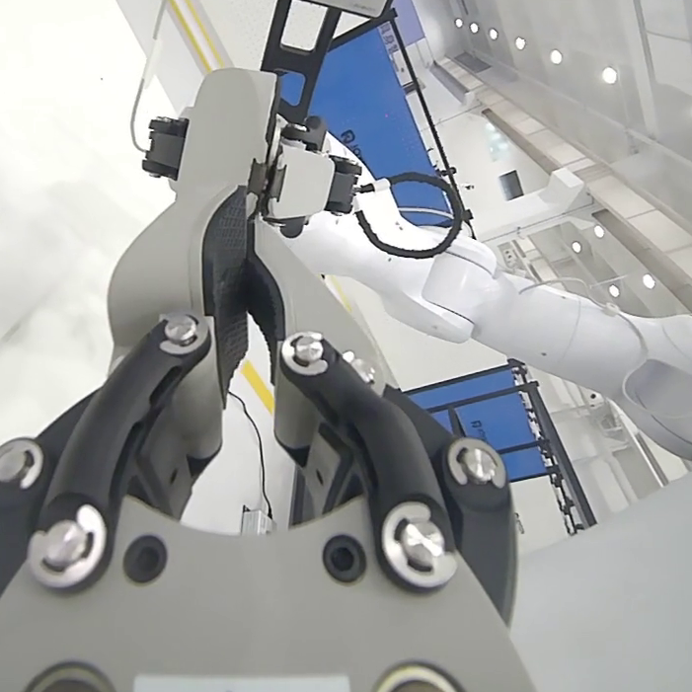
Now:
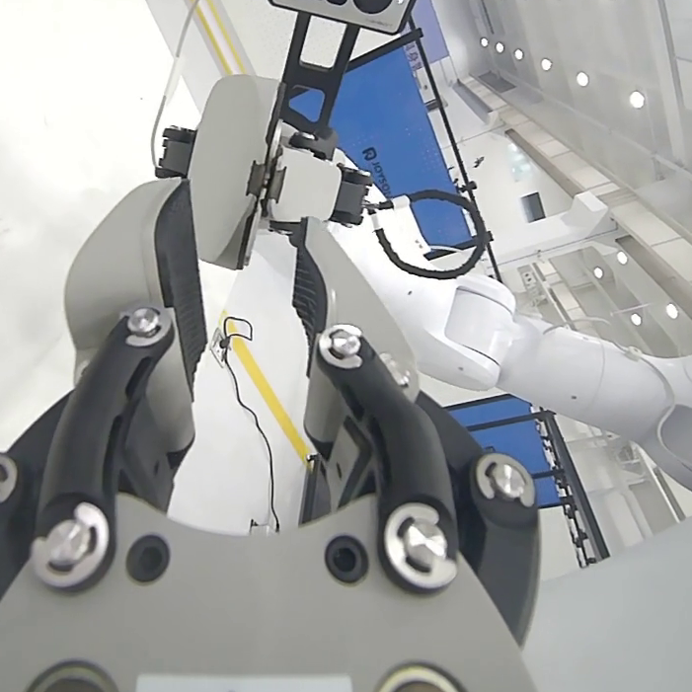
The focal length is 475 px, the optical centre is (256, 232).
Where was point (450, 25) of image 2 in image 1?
[425, 6]
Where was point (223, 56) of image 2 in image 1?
[196, 42]
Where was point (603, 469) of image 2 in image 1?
[587, 437]
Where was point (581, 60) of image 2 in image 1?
[555, 38]
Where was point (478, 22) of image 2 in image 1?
[452, 2]
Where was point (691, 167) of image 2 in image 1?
[664, 140]
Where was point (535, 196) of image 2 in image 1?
[513, 175]
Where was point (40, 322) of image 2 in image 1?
out of view
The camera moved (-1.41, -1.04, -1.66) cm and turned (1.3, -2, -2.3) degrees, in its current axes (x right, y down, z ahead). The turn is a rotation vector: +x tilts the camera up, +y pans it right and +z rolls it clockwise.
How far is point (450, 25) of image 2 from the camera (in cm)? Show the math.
In image 1: (425, 6)
Lens distortion: small
With the camera's turn undone = (425, 6) rotated by (-1.3, 2, 2.3) degrees = (451, 23)
Shift in y = 23 - 25 = -2 px, too small to triangulate
Depth ~ 669.3 cm
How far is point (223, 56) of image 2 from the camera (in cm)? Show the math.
In image 1: (196, 42)
Lens distortion: small
With the camera's turn undone = (196, 42) rotated by (-1.3, 2, 2.3) degrees = (221, 53)
Shift in y = 53 - 56 = -3 px, too small to triangulate
Depth ~ 324.4 cm
